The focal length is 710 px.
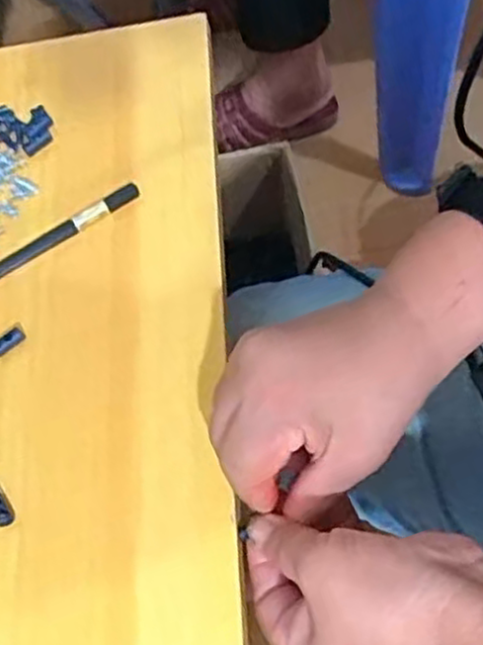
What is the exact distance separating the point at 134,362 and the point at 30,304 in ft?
0.231

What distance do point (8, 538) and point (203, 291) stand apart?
0.158m

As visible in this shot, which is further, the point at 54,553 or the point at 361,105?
the point at 361,105

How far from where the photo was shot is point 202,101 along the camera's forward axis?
45.4 cm

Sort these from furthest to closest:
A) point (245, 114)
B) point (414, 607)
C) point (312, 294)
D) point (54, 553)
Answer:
point (245, 114) → point (312, 294) → point (54, 553) → point (414, 607)

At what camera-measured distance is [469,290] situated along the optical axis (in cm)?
29.5

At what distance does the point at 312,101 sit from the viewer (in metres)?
1.030

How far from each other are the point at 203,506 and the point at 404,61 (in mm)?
692

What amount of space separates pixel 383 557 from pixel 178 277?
7.72 inches

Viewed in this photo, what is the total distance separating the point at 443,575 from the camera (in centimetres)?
24.7

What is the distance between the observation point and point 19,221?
0.426 metres

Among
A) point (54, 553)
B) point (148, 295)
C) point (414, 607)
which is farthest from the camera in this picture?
point (148, 295)

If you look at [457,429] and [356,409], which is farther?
[457,429]

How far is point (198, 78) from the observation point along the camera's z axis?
0.463m

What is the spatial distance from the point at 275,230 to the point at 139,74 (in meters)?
0.457

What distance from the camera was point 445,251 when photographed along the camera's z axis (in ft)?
1.008

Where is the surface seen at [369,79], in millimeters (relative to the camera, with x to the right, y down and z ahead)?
(191, -348, 1096)

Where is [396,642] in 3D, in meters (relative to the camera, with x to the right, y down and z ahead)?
(0.056, 0.115, 0.240)

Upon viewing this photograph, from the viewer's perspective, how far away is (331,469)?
29.7cm

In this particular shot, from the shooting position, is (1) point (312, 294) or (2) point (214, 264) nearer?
(2) point (214, 264)

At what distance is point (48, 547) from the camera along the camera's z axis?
0.337 meters

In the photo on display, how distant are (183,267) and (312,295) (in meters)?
0.088

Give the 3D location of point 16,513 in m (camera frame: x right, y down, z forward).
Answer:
(-0.109, 0.094, 0.345)
